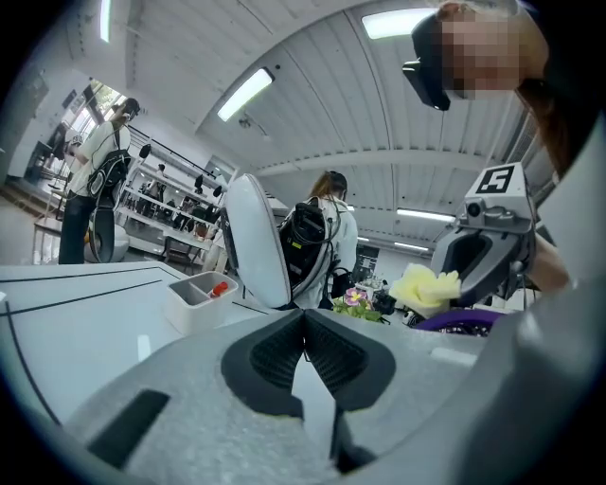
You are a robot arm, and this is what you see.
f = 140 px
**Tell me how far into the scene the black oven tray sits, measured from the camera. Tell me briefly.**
I'd need a view that shows the black oven tray, and this one doesn't.

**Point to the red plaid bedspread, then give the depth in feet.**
I can't answer that: there isn't a red plaid bedspread in the photo.

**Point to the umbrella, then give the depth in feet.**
I can't find the umbrella in this picture.

